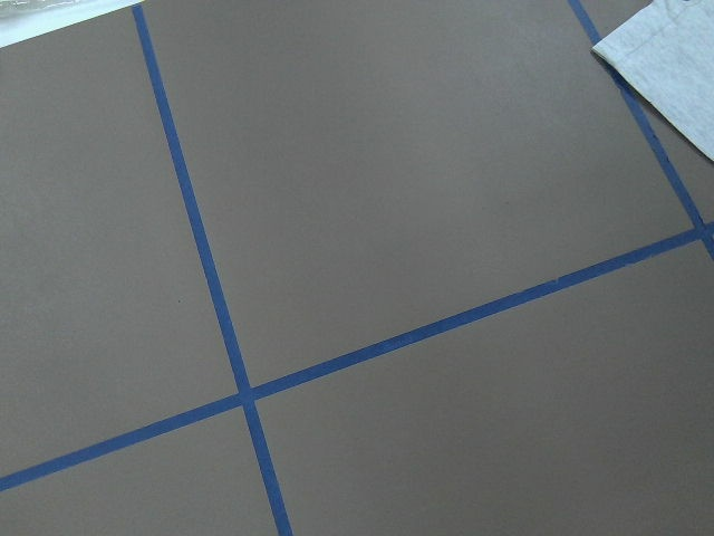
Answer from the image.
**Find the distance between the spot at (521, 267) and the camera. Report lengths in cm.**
About 43.3cm

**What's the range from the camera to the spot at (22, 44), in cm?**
About 50.6cm

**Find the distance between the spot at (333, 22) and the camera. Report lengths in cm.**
About 50.0cm

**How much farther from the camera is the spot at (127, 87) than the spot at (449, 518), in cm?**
About 10.2cm

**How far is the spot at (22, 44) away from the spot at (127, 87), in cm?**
About 12.3cm

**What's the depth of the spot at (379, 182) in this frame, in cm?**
About 45.6cm

